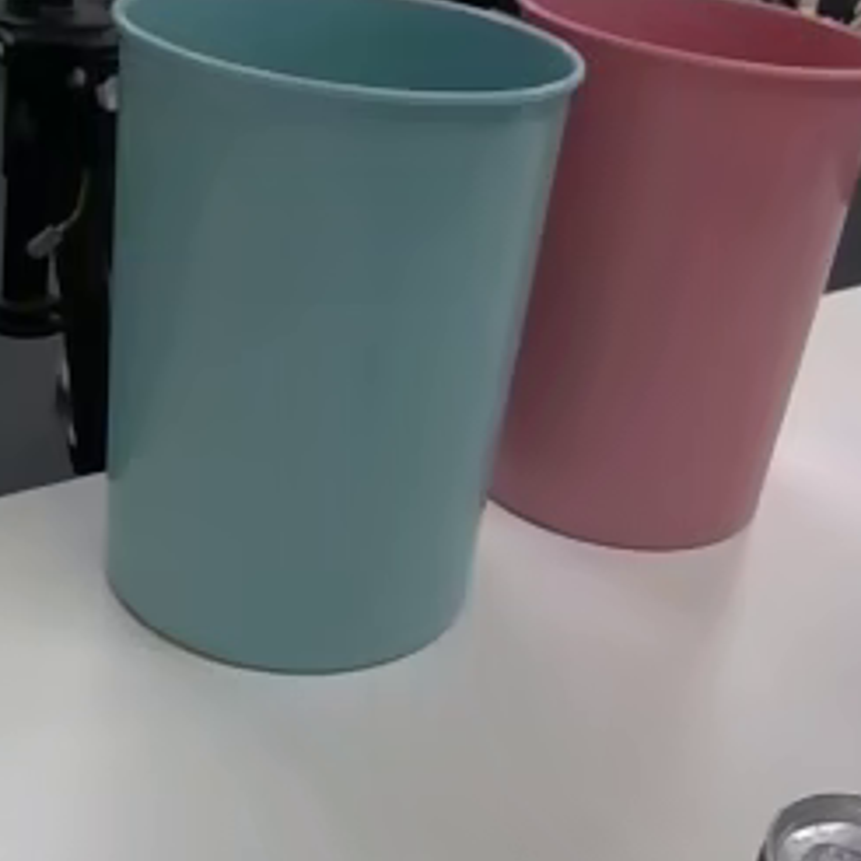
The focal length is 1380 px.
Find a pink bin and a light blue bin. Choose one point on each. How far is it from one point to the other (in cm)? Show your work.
Pink bin: at (677, 260), depth ≈ 55.4 cm
Light blue bin: at (313, 320), depth ≈ 44.0 cm
Offset across the image ≈ 14.1 cm
Depth offset = 55.4 - 44.0 = 11.4 cm
Straight-line distance = √(offset across the image² + depth offset²) = √(14.1² + 11.4²) = 18.1 cm
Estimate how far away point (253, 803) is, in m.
0.445
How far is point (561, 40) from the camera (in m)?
0.543
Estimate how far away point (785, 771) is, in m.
0.491
